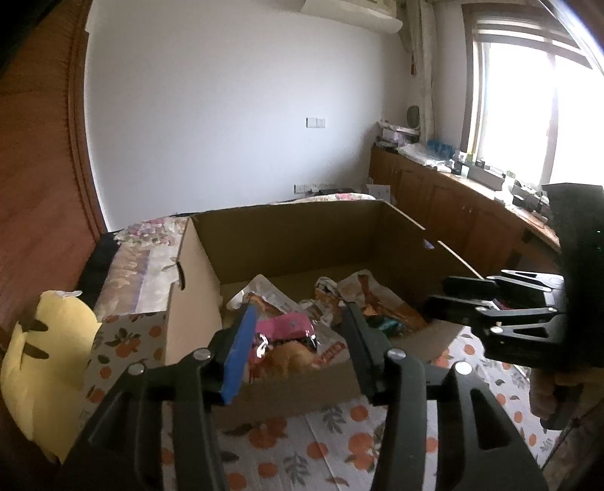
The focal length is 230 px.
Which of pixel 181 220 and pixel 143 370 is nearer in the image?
pixel 143 370

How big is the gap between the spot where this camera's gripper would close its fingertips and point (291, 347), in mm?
104

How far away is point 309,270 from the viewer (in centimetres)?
39.6

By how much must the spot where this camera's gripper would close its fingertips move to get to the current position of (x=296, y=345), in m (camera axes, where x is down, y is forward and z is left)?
(0.060, 0.089, 0.003)

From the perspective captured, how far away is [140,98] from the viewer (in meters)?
1.155

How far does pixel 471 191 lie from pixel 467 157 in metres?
0.527

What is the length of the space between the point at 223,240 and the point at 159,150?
1.696 m

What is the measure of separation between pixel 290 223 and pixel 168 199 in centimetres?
179.0

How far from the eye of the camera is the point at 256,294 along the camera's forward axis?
0.320 metres

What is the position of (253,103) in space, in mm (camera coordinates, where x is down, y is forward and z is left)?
(-1136, 1514, 362)

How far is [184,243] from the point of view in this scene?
23.3cm

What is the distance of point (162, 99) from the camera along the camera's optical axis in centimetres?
124.1

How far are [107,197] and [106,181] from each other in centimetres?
14.5

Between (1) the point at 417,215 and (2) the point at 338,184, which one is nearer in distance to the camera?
(1) the point at 417,215

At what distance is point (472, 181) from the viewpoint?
50.97 inches

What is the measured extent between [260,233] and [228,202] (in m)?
1.728

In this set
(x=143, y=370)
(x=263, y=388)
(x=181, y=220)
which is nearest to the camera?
(x=143, y=370)

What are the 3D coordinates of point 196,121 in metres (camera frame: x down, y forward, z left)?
(-0.987, 1.445, 0.785)

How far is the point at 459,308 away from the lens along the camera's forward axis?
134mm

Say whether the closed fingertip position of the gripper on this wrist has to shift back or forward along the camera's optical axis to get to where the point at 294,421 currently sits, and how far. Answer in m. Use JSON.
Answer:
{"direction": "forward", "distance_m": 0.061}

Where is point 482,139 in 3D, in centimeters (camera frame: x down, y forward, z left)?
(-92.8, 131.5, -152.2)

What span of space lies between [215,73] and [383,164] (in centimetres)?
162.6

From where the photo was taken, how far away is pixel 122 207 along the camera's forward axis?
156.3 centimetres

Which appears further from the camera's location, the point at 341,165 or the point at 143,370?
the point at 341,165

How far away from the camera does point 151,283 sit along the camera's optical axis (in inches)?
26.11

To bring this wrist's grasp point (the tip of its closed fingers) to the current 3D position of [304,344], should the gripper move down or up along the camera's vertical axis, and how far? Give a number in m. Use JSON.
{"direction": "down", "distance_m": 0.064}

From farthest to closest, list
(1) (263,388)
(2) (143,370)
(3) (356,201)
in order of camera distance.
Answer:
(3) (356,201) → (1) (263,388) → (2) (143,370)
